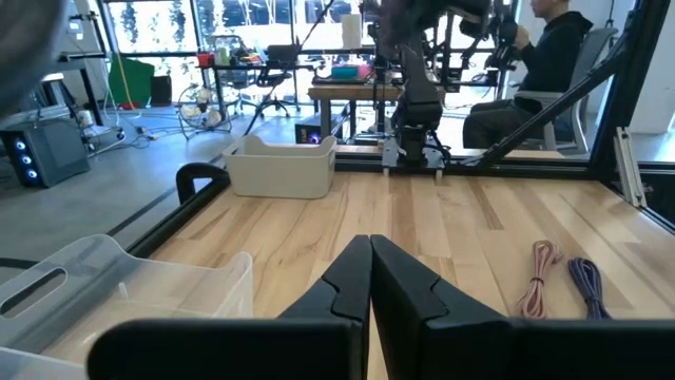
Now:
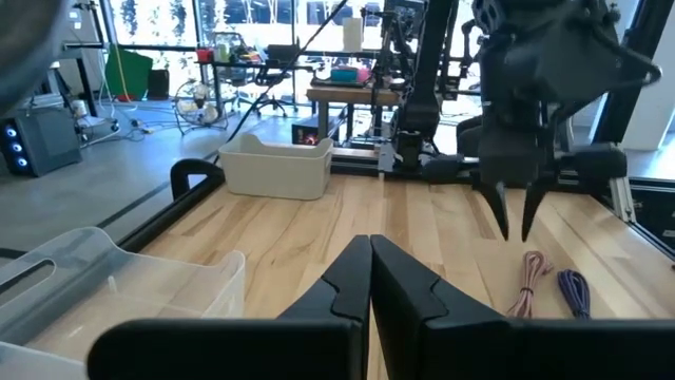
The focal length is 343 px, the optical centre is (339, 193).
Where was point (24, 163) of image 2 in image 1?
[34, 174]
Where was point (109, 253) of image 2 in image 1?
[118, 260]
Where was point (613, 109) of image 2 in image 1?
[619, 93]
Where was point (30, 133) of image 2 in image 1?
[38, 145]
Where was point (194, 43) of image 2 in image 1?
[195, 48]
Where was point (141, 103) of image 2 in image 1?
[145, 111]
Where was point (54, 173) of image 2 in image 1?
[63, 183]
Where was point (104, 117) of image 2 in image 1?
[110, 126]
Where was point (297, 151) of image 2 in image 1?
[301, 150]
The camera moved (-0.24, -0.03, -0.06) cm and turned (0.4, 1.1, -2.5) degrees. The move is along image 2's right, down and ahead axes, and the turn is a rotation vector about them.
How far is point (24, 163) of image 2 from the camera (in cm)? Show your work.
Same point in image 1: (34, 174)
Lens distortion: small
Without the rotation = (34, 174) rotated by (-0.4, -1.1, 2.5) degrees = (23, 162)
Disparity in x = 23 - 24 = -1 px, too small to triangulate
Estimated depth ~ 262.4 cm
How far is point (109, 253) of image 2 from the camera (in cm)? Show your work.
Same point in image 1: (118, 260)
Lens distortion: small
Without the rotation = (118, 260) rotated by (-0.4, -1.1, 2.5) degrees = (105, 253)
Disparity in x = 105 - 109 = -4 px, too small to triangulate
Estimated depth ~ 35.8 cm
